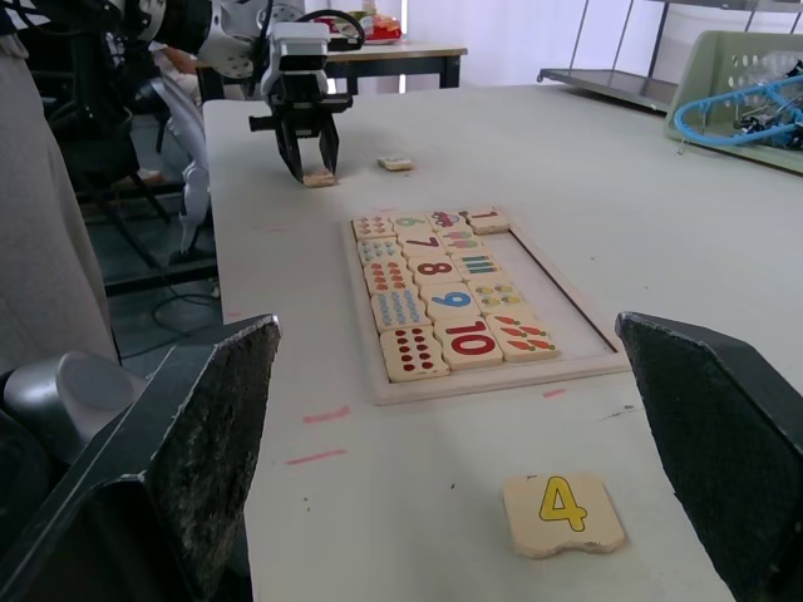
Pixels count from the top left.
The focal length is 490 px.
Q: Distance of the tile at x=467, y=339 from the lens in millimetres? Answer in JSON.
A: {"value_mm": 247}
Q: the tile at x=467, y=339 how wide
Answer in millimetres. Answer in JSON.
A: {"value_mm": 26}
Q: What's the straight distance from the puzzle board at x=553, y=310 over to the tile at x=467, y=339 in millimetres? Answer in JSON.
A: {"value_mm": 61}
